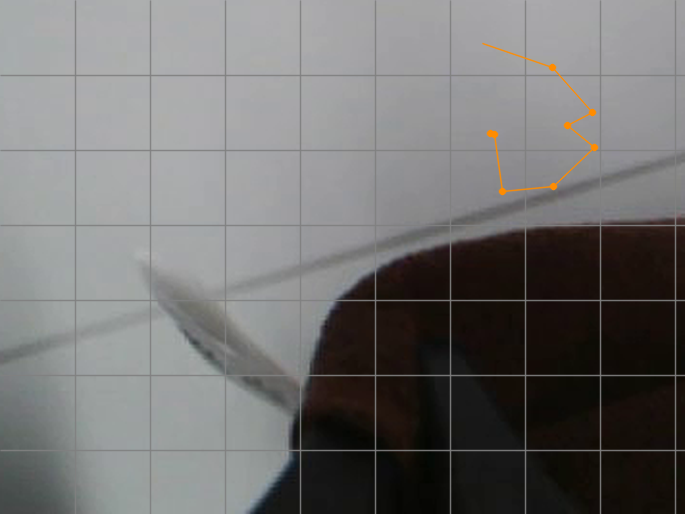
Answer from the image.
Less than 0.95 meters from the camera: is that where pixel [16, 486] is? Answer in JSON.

{"result": true}

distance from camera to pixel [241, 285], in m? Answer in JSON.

{"result_m": 0.406}

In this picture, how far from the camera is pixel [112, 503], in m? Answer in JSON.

{"result_m": 0.377}

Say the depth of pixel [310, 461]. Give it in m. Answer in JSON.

{"result_m": 0.091}

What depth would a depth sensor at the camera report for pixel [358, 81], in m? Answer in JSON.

{"result_m": 0.440}

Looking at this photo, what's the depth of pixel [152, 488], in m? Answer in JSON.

{"result_m": 0.377}

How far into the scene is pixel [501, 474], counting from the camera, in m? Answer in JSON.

{"result_m": 0.087}

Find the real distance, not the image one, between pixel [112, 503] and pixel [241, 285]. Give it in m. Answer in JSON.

{"result_m": 0.096}

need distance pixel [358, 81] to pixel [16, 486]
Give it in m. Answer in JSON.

{"result_m": 0.220}

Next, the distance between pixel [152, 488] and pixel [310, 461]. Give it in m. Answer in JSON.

{"result_m": 0.302}

